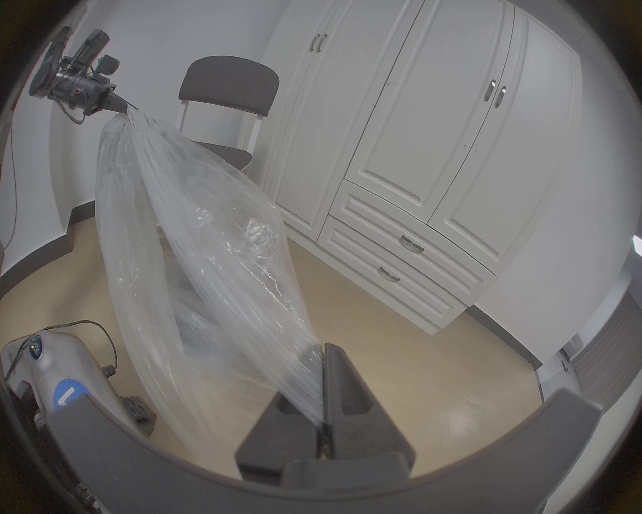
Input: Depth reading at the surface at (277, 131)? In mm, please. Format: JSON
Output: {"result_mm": 782}
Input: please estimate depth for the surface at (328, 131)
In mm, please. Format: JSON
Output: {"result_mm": 667}
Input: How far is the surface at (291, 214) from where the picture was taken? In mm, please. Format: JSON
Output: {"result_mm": 942}
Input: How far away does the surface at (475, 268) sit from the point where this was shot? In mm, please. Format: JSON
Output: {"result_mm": 564}
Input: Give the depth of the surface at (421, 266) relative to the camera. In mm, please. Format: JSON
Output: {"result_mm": 683}
